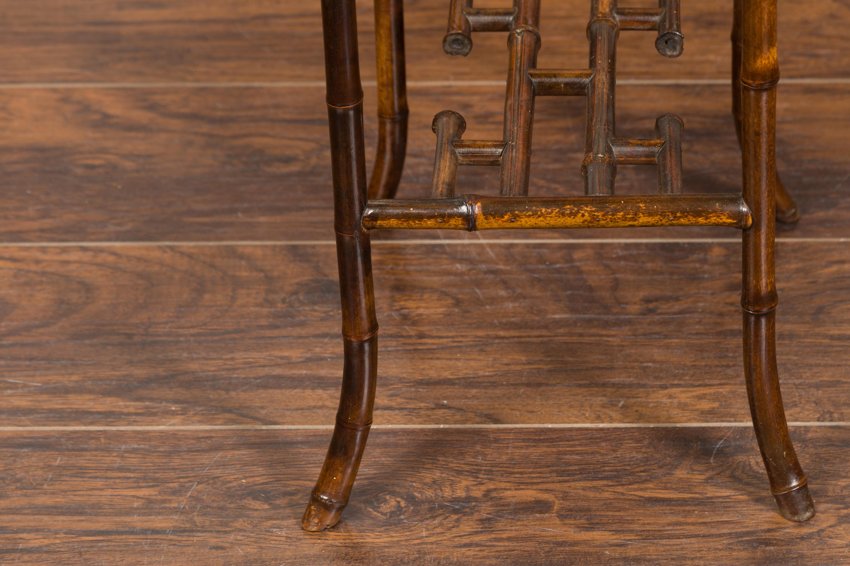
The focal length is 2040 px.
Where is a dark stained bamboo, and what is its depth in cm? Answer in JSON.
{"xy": [559, 212], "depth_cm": 154.8}
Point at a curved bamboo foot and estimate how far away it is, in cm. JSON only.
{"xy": [772, 417], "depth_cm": 163.6}
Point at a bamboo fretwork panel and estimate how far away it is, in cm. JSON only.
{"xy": [561, 84], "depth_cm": 165.6}
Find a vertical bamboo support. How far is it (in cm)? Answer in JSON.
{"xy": [520, 81], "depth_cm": 165.0}
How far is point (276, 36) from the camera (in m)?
2.149
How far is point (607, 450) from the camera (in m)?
1.719
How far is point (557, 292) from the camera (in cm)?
186.3
